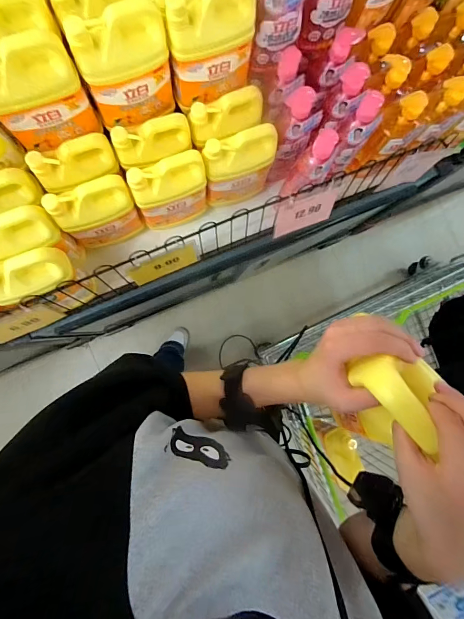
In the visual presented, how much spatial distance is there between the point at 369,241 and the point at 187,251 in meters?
1.137

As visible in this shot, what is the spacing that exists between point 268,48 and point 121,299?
59.9cm

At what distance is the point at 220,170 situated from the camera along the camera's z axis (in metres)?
0.632

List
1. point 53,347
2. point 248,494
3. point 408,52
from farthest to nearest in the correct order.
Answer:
1. point 53,347
2. point 408,52
3. point 248,494

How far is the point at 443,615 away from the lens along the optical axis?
1.268 m

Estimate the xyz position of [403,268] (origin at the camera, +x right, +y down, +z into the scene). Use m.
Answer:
(0.823, -0.197, 1.570)

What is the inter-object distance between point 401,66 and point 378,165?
0.568 ft

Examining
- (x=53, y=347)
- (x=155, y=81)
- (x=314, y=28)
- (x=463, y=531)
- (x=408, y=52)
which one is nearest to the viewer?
(x=463, y=531)

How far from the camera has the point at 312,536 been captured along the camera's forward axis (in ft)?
0.967

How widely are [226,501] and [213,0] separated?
658 mm

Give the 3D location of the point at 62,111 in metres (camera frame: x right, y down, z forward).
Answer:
(-0.283, -0.329, 0.545)

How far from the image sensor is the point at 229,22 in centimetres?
52.2

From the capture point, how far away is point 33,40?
455mm

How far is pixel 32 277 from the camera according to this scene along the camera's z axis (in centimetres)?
56.7

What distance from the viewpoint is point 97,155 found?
59.3 centimetres

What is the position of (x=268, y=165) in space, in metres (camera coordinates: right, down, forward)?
(0.076, -0.295, 0.672)

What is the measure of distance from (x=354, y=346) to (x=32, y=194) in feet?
1.996

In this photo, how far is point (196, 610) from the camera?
0.623ft

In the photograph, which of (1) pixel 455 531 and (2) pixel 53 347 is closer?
(1) pixel 455 531

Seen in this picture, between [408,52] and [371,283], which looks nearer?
[408,52]

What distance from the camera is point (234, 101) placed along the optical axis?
60.7 cm

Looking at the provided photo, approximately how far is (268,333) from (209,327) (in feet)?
0.902

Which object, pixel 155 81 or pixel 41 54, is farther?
pixel 155 81
